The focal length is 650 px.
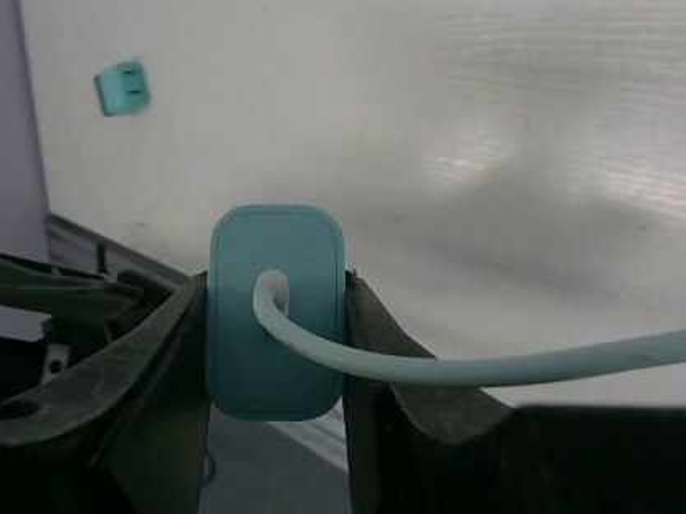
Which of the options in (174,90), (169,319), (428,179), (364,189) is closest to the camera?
(169,319)

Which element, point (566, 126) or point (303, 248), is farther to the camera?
point (566, 126)

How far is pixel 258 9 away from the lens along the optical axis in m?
0.45

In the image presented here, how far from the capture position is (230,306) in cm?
12.9

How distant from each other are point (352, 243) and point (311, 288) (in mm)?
317

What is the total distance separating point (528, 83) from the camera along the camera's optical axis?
32.9 cm

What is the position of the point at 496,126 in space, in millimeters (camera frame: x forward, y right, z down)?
(347, 82, -70)

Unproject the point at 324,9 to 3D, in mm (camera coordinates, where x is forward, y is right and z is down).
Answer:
(404, -12, -159)

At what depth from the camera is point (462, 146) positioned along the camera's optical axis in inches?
14.41

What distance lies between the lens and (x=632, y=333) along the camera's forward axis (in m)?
0.33

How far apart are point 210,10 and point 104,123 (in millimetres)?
223

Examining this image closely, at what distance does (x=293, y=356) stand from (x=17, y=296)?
0.650 feet

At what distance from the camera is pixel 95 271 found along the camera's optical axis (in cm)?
74.3

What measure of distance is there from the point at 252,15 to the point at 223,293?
1.218ft

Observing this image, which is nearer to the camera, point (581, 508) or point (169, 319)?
point (581, 508)

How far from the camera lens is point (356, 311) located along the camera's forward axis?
0.413ft

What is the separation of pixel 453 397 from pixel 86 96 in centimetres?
66.7

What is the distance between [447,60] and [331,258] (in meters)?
0.26

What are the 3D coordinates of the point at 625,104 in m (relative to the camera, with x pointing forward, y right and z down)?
(0.300, 0.129, -0.070)

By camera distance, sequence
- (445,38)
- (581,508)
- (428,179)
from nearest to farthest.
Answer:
1. (581,508)
2. (445,38)
3. (428,179)

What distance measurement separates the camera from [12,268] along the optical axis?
249 mm

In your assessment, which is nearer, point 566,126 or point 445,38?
point 566,126

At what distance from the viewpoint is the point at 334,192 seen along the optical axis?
1.459 feet
